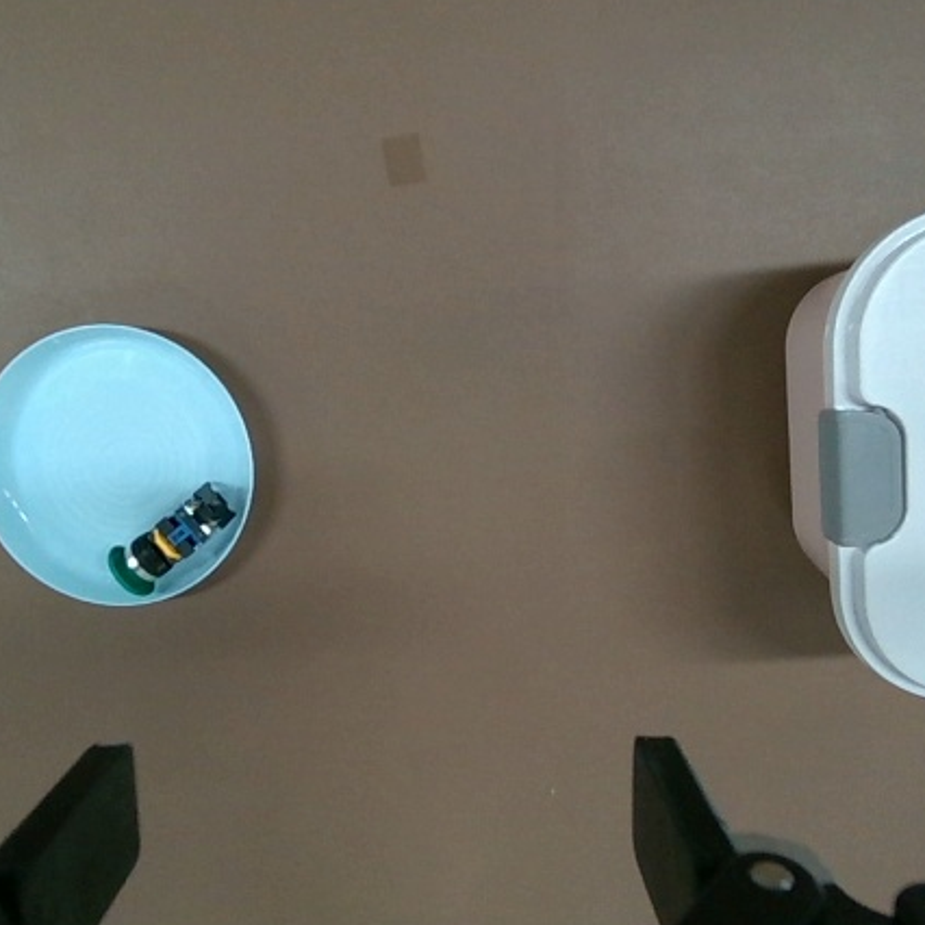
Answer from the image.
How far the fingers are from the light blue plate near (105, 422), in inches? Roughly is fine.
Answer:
18 in, roughly.
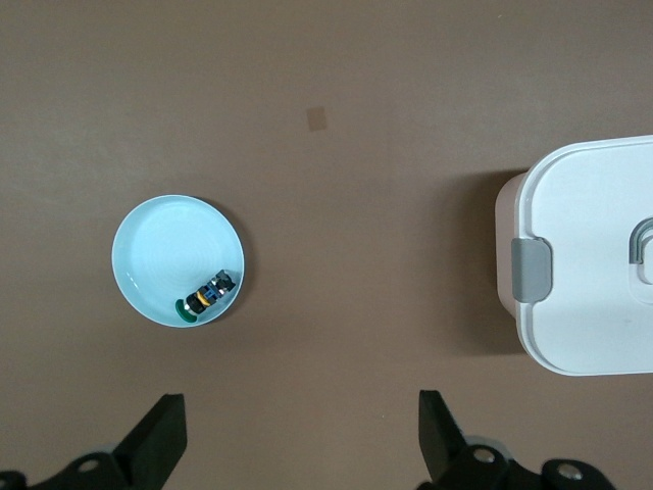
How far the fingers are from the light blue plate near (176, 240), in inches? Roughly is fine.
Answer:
17 in, roughly.
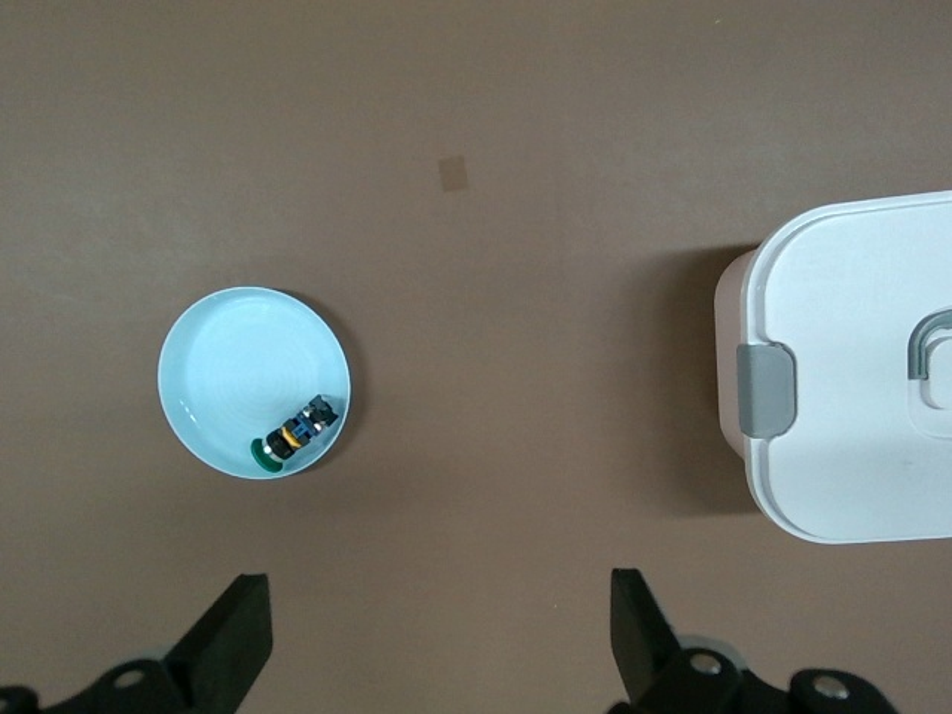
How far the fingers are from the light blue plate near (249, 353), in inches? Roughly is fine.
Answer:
18 in, roughly.
